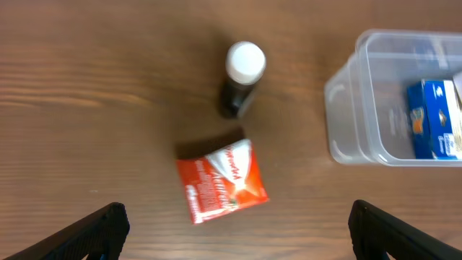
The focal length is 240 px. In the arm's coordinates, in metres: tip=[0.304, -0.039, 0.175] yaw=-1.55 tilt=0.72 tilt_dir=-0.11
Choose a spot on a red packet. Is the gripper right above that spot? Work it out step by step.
Red packet: pixel (221, 180)
Where the gripper would land: (215, 200)
Error right in the image ≈ 0.007 m
Error up in the image ≈ 0.021 m
Image right, in the arm's axes = (cos(yaw), sin(yaw)) = (cos(-1.55), sin(-1.55)) = (0.021, -1.000)
Image up, in the arm's axes = (-sin(yaw), cos(yaw)) = (1.000, 0.021)
Move = error right × image right + error up × image up = 0.007 × (0.021, -1.000) + 0.021 × (1.000, 0.021) = (0.021, -0.007) m
Target = tip + move = (0.304, -0.039) + (0.021, -0.007) = (0.325, -0.046) m
Length of the move = √(0.021² + (-0.007)²) = 0.022 m
Lined up (within 0.02 m)? 0.022 ≥ 0.02, so no
